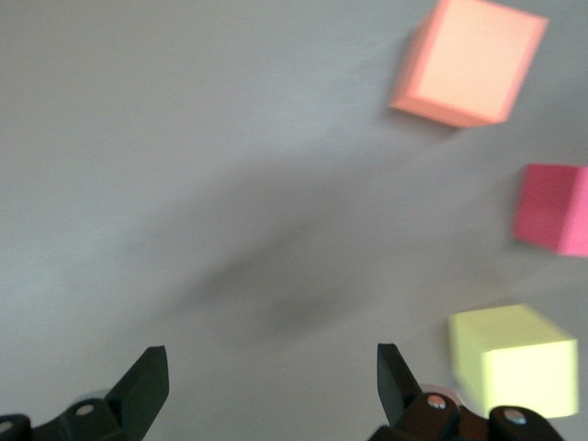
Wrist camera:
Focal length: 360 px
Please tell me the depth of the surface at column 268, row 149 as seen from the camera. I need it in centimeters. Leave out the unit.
28.9
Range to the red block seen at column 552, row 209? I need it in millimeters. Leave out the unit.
250
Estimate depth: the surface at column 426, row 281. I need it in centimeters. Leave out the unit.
30.8
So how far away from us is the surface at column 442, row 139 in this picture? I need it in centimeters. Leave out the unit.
28.4
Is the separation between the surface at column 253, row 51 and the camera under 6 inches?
No
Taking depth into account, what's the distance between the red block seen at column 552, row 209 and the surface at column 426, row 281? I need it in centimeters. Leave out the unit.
10.8
